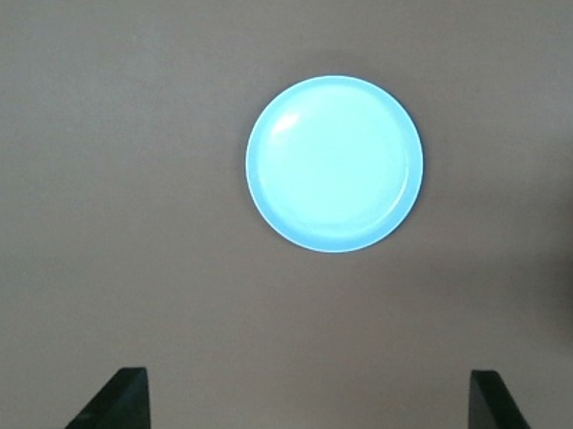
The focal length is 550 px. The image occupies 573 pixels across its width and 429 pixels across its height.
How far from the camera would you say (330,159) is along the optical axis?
58.0cm

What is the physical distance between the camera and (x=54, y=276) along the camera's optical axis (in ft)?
2.078

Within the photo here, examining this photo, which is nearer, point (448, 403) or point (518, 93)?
point (518, 93)

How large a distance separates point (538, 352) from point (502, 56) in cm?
32.9

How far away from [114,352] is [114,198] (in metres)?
0.175

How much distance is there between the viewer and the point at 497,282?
58.2 cm

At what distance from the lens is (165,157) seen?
60.3cm

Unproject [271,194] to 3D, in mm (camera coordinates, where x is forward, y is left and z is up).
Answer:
(590, 15, 22)

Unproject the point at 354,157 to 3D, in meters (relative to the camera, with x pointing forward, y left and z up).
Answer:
(0.577, -0.073, 0.061)

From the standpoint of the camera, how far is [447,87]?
22.10 inches

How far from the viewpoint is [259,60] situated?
0.579 meters

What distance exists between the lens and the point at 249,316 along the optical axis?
0.616m

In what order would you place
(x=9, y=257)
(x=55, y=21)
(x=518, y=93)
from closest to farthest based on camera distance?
(x=518, y=93), (x=55, y=21), (x=9, y=257)

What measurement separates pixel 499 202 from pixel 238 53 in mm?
323

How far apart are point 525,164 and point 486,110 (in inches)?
2.89

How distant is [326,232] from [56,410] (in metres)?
0.371

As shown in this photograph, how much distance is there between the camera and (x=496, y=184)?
569 mm

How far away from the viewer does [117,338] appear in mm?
635

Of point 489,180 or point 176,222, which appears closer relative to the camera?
point 489,180

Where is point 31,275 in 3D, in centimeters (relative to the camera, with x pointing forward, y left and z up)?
(63.6, 28.1, -6.7)

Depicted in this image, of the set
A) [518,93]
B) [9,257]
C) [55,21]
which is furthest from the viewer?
[9,257]

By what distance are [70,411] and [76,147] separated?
11.82 inches
